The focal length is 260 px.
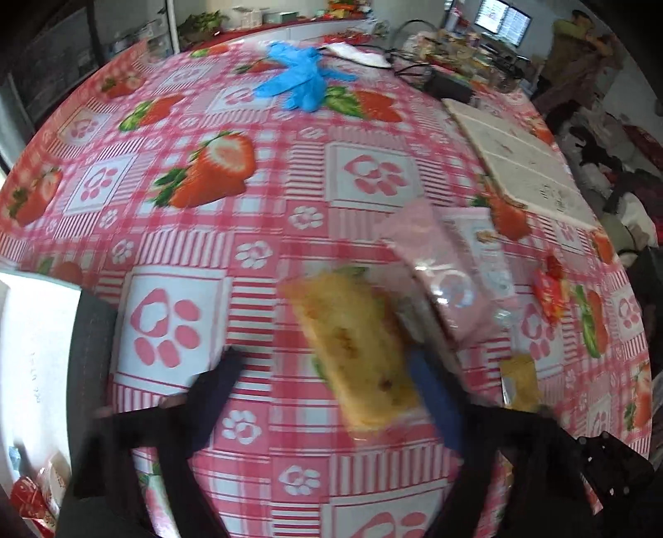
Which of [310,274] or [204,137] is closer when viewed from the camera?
[310,274]

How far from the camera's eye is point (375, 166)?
0.585ft

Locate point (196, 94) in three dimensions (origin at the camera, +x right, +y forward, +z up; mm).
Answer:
(-152, 211, 222)

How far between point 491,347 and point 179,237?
0.675ft

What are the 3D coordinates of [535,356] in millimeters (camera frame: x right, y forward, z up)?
(152, 132, -53)

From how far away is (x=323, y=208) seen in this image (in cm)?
15.7

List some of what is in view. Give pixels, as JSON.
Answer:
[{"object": "red packet", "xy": [29, 501]}, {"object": "white box", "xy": [29, 351]}, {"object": "clear wrapper", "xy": [356, 351]}]

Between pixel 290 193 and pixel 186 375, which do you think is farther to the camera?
pixel 290 193

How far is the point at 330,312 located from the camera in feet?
0.382

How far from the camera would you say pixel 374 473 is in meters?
0.101

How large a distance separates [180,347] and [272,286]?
0.060 metres

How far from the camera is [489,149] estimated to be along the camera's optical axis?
204 millimetres

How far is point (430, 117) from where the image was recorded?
0.226 meters

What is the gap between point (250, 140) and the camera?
0.177 m

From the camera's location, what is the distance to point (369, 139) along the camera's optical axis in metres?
0.191

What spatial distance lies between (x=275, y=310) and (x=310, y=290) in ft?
0.075

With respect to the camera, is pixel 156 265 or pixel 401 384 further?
pixel 156 265

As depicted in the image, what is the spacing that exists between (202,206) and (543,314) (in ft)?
0.864
